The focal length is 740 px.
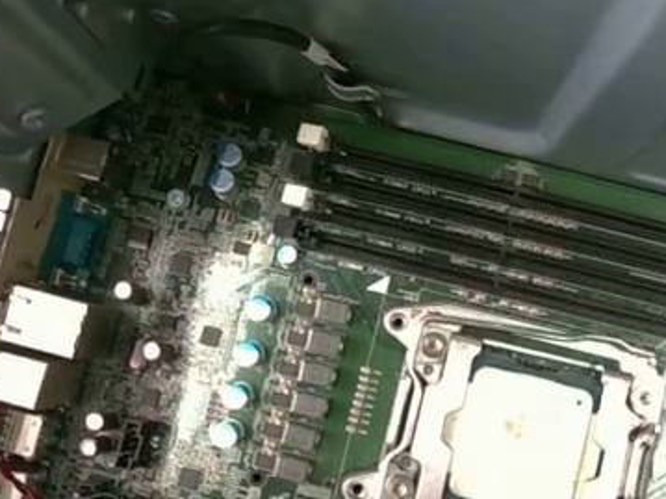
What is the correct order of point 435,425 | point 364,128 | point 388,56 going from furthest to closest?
point 364,128 > point 435,425 > point 388,56

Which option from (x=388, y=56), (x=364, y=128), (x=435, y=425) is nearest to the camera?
(x=388, y=56)

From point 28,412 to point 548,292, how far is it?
16.7 cm

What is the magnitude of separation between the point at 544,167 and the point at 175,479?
16.0 cm

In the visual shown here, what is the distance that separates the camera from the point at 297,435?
0.233 meters

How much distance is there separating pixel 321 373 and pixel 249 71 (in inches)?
3.86

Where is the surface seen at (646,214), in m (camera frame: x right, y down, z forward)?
(0.105, -0.012, 0.238)

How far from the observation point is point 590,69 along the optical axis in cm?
17.7

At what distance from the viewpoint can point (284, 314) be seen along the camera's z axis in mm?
244

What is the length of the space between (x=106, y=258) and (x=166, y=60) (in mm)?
68

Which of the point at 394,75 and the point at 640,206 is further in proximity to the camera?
the point at 640,206

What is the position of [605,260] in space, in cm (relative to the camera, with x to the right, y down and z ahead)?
(9.0, 0.4, 23.7)

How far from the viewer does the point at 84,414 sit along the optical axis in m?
0.245

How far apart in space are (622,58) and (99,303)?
177mm

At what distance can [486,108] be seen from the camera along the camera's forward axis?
225 mm

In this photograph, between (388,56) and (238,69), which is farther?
(238,69)

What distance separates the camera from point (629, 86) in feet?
0.577

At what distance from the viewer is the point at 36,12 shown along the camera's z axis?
0.161 meters

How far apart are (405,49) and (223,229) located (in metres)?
0.089

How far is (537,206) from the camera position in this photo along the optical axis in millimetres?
241

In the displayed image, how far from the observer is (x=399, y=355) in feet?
0.786

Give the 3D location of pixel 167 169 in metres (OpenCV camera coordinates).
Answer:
(-0.056, -0.027, 0.255)

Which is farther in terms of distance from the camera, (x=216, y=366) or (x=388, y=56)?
(x=216, y=366)
